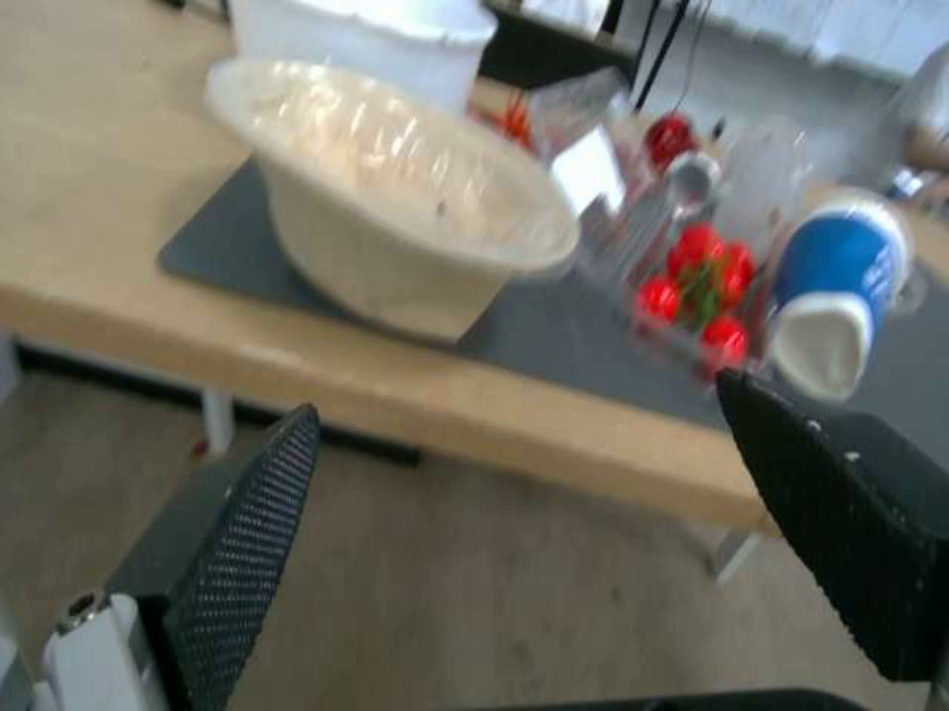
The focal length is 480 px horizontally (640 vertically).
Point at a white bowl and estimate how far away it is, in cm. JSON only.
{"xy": [430, 205], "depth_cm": 29.2}
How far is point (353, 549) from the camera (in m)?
0.97
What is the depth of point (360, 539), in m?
0.99
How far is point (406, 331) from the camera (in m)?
0.25
